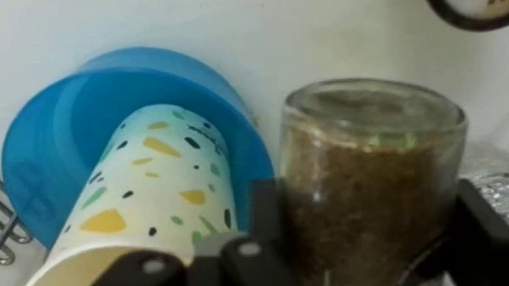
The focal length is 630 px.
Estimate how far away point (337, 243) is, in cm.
14.1
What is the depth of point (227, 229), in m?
0.235
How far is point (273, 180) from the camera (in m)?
0.161
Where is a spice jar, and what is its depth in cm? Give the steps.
Location: (368, 186)
Edge pixels: (284, 193), (441, 229)
Size in pixels = √((441 - 284)² + (229 - 193)²) = 161 px
Real size ≈ 3.6 cm
Depth = focal length · real size / size in pixels = 630 · 3.6 / 161 = 14.1 cm
